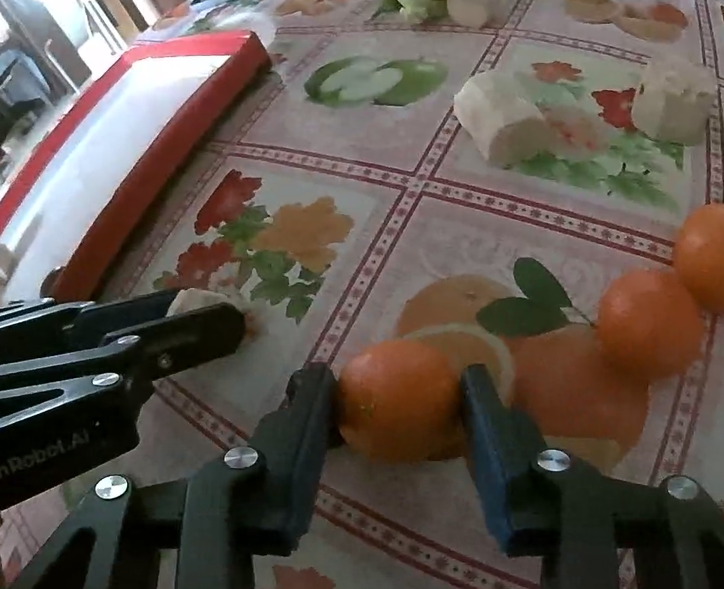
Question: Would you say the surface at (573, 328) sits under 6 cm away from the camera? (yes/no)
Answer: No.

Question: Would the orange @ (396, 402) be more than 19 cm from the camera in this shot? (yes/no)
If something is missing from the image, reply n/a.
Answer: No.

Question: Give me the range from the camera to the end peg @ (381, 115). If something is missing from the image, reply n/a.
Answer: n/a

Question: Need the farther of the surface at (113, 218) and the surface at (111, 489) from the camera.
Answer: The surface at (113, 218).

